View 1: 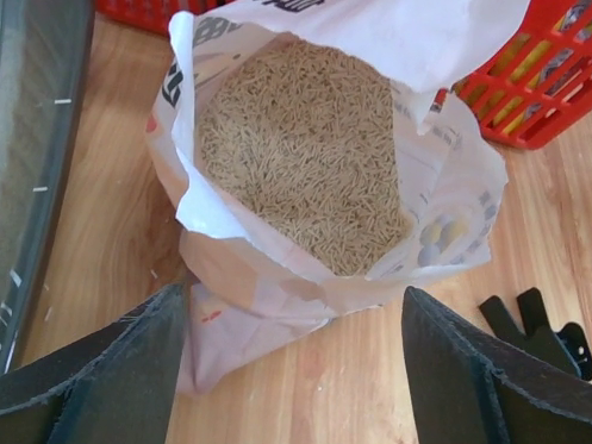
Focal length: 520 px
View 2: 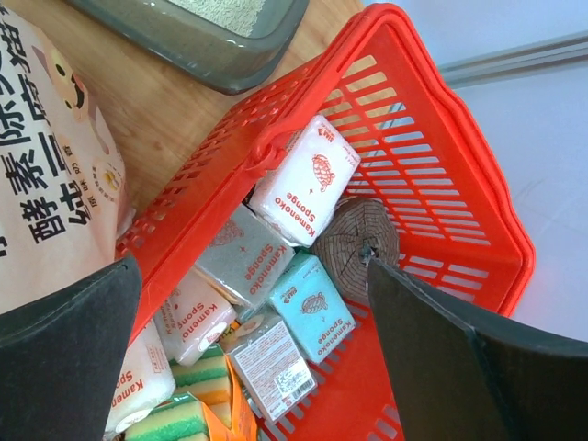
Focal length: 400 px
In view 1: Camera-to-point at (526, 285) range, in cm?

Around 36.8 cm

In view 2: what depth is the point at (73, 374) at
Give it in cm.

Around 8.9 cm

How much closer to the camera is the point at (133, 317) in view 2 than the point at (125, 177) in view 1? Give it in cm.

21.3 cm

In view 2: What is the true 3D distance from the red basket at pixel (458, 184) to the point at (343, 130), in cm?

Around 11.9 cm

